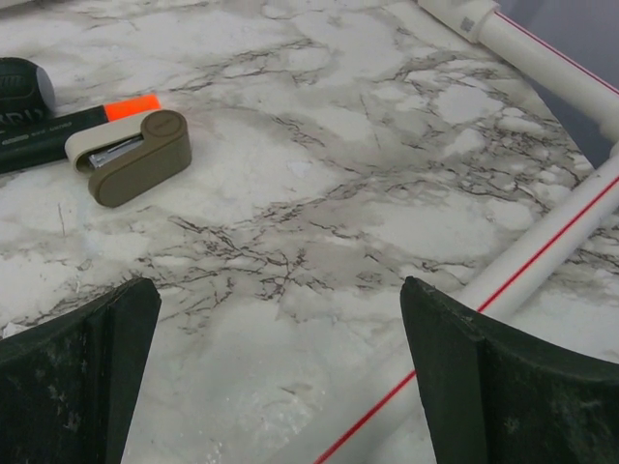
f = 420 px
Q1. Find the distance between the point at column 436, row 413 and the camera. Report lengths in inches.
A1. I'd say 4.5 inches.

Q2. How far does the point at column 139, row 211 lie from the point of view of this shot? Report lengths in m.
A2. Around 0.232 meters.

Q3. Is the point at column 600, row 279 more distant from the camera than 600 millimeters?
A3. no

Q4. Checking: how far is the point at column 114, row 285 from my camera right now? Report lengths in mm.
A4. About 207 millimeters.

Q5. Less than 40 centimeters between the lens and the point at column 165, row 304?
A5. yes

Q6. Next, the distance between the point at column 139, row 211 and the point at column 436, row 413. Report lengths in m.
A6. Approximately 0.186 meters.

